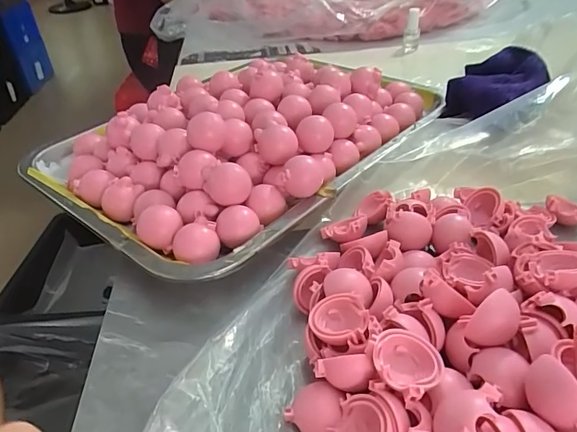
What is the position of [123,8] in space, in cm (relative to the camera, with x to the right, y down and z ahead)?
(-42.1, -53.1, 111.9)

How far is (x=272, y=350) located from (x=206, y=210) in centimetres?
10.9

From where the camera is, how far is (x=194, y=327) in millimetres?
254

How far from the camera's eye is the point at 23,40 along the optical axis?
7.178 ft

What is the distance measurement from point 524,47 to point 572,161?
0.593ft

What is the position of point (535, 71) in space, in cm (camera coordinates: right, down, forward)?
(22.0, -12.9, 39.2)

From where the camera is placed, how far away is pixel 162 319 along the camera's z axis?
26.0 centimetres

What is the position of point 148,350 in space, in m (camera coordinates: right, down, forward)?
(-0.077, 0.074, 0.240)

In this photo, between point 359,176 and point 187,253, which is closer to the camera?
point 187,253

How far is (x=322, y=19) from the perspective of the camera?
0.633 meters

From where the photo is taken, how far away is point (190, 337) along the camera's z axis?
0.247 metres

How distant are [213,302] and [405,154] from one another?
185 millimetres

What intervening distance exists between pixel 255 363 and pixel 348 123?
214 mm

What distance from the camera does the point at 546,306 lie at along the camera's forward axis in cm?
20.7

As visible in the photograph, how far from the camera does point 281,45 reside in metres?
0.675

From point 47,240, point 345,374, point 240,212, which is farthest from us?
point 47,240

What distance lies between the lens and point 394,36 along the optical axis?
682mm

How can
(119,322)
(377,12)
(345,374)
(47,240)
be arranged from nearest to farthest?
(345,374), (119,322), (377,12), (47,240)

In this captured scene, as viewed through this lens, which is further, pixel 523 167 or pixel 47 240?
pixel 47 240

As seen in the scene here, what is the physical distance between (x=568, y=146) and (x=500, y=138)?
47 mm

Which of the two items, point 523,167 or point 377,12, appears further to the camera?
point 377,12

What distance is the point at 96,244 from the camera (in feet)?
4.188

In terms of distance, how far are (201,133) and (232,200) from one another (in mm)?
60
